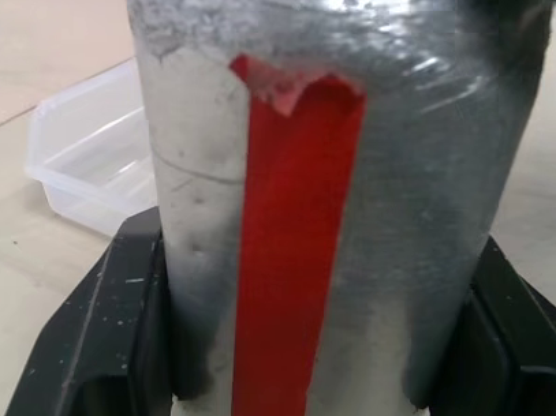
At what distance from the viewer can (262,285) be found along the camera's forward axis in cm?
6.1

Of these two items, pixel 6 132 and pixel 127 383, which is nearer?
pixel 127 383

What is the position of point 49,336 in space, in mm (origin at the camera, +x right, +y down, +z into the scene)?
(-27, 15, 63)

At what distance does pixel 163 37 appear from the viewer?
0.183 feet

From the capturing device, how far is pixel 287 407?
0.071 metres

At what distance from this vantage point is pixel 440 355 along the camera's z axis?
0.075 metres

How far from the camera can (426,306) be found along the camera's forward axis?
2.58 inches

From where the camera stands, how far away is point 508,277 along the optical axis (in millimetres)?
74

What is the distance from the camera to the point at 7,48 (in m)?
0.402

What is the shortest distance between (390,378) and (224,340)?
0.071 ft

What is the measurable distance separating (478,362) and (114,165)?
0.216 metres

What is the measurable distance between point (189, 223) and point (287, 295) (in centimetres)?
1.4

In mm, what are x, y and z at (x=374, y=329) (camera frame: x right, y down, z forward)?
(11, 14, 65)

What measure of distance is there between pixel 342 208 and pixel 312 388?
0.027m

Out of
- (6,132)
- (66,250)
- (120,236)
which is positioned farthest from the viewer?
(6,132)

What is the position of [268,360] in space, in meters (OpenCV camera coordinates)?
(-0.001, 0.019, 0.067)

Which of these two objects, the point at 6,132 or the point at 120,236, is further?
the point at 6,132

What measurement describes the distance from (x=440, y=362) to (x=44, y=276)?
0.519ft

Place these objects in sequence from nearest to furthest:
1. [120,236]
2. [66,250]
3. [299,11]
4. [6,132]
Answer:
[299,11]
[120,236]
[66,250]
[6,132]

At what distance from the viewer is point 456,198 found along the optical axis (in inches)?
2.29

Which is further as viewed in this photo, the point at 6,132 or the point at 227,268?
the point at 6,132

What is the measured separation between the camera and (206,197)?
5.9 centimetres
